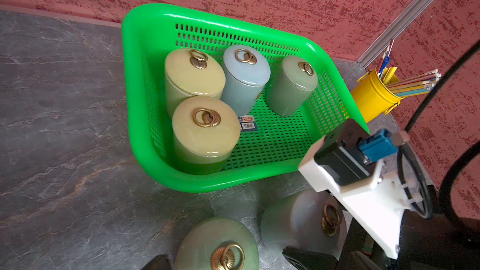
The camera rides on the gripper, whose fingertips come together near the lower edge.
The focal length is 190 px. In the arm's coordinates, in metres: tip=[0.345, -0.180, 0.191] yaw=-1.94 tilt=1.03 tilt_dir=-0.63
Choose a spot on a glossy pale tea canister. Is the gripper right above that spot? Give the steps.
Glossy pale tea canister: at (297, 219)
Where the gripper would land: (221, 264)
Error right in the picture ≈ 0.077 m
Error up in the picture ≈ 0.039 m
Picture right, in the arm's axes = (cos(yaw), sin(yaw)) = (cos(-1.94), sin(-1.94)) = (-0.361, -0.933)
Picture up, in the arm's axes = (-sin(yaw), cos(yaw)) = (0.933, -0.361)
Move = error right · picture right + error up · picture up = 0.077 · (-0.361, -0.933) + 0.039 · (0.933, -0.361) = (0.009, -0.086) m
Goal = tip + move = (0.345, -0.180) + (0.009, -0.086) = (0.354, -0.266) m
Distance to move = √(0.009² + (-0.086)²) = 0.086 m
Lined up (within 0.02 m)? 0.086 ≥ 0.02, so no
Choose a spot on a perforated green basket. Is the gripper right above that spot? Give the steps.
Perforated green basket: at (196, 184)
Where the gripper would land: (221, 264)
Error right in the picture ≈ -0.031 m
Error up in the picture ≈ 0.063 m
Picture right, in the arm's axes = (cos(yaw), sin(yaw)) = (cos(-1.94), sin(-1.94)) = (-0.361, -0.933)
Picture up, in the arm's axes = (-sin(yaw), cos(yaw)) = (0.933, -0.361)
Move = error right · picture right + error up · picture up = -0.031 · (-0.361, -0.933) + 0.063 · (0.933, -0.361) = (0.070, 0.006) m
Goal = tip + move = (0.345, -0.180) + (0.070, 0.006) = (0.415, -0.174) m
Distance to move = √(0.070² + 0.006²) = 0.070 m
Lined up (within 0.02 m)? 0.070 ≥ 0.02, so no
